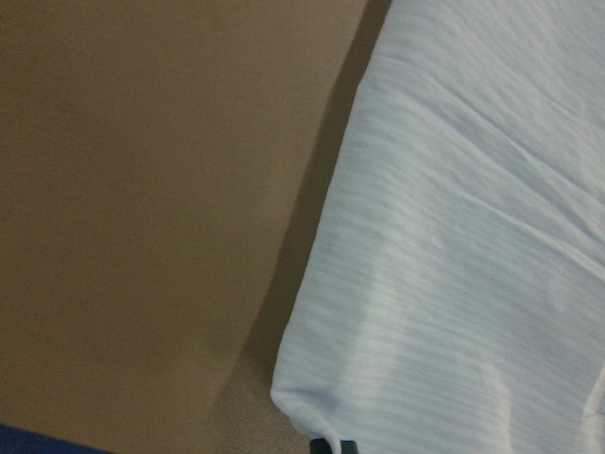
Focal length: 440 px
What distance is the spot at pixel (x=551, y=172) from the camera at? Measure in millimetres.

192 millimetres

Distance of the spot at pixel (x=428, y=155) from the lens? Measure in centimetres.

17.2 centimetres

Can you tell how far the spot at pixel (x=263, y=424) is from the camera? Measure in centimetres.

16.6 centimetres

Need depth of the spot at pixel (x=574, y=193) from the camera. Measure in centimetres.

19.7 centimetres

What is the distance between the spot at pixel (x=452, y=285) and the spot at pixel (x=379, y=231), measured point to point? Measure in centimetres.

4.1 centimetres

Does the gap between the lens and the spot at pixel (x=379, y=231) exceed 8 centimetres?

yes

